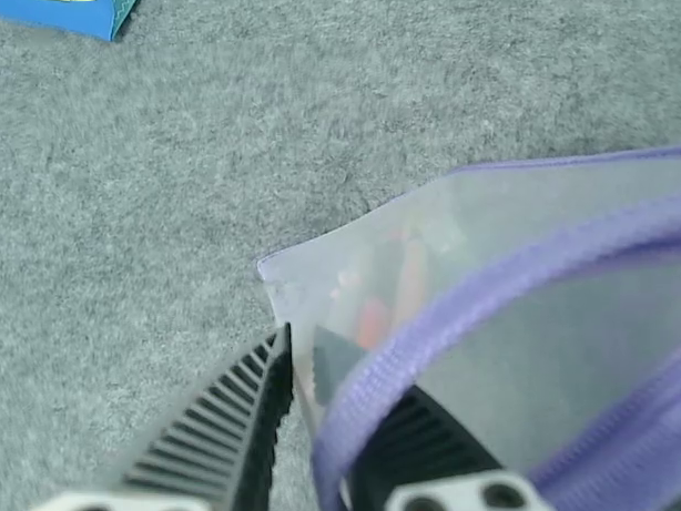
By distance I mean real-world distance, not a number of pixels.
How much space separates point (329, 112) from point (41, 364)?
24.2 cm

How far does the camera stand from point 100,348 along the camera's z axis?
0.31 meters

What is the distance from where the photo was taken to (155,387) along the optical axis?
0.969 ft

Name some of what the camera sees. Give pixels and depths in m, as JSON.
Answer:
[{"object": "pouch", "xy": [514, 326], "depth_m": 0.260}]

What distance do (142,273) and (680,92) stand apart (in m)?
0.33

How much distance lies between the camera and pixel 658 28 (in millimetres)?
285

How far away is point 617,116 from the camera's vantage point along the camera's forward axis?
0.908 feet

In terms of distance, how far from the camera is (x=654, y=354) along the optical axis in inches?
9.50

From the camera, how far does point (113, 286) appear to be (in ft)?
1.05

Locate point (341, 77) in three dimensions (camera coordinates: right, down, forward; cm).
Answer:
(0.0, -11.5, 32.3)

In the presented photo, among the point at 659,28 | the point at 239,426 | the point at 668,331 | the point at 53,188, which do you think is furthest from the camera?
the point at 53,188

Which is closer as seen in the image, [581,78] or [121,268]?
[581,78]

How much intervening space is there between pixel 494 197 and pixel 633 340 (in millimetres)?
96

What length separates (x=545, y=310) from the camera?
0.850ft

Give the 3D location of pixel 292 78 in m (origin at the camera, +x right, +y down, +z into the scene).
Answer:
(-0.032, -0.117, 0.331)

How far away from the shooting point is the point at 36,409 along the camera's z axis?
1.010ft

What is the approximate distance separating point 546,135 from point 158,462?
0.876 ft

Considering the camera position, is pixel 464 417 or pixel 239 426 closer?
pixel 239 426
